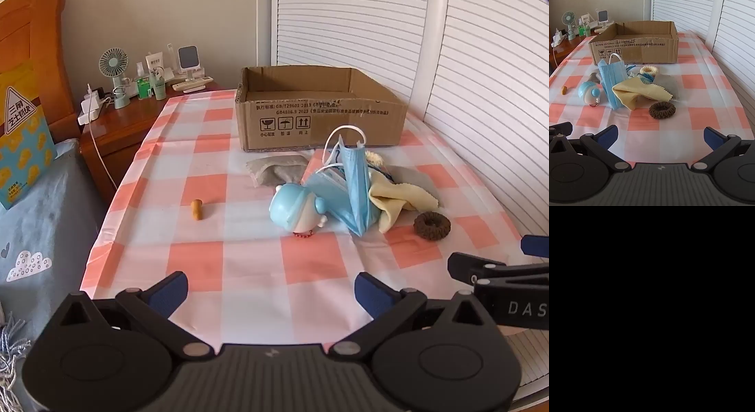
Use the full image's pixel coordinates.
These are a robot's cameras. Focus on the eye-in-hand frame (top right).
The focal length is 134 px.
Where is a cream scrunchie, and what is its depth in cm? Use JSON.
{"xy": [649, 70], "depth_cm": 35.0}
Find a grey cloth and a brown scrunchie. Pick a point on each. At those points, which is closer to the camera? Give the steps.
Grey cloth: at (667, 84), depth ≈ 27.6 cm
Brown scrunchie: at (662, 110), depth ≈ 24.8 cm
Depths: 24.8 < 27.6
Closer to the camera: brown scrunchie
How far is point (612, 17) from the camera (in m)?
0.938
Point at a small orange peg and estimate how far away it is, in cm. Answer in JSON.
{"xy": [564, 90], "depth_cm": 28.3}
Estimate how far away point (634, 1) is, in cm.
91.3
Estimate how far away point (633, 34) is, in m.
0.533
